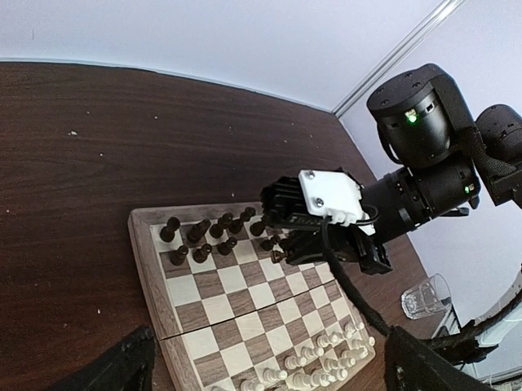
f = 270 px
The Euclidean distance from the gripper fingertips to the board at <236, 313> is 20.7 centimetres.
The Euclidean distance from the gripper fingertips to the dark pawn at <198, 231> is 20.7 centimetres.
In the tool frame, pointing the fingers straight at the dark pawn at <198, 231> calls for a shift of 7.7 centimetres left and 5.8 centimetres down.
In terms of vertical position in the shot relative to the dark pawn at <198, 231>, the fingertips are further down.
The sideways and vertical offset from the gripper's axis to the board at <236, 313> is 3.7 centimetres left and 14.1 centimetres down.
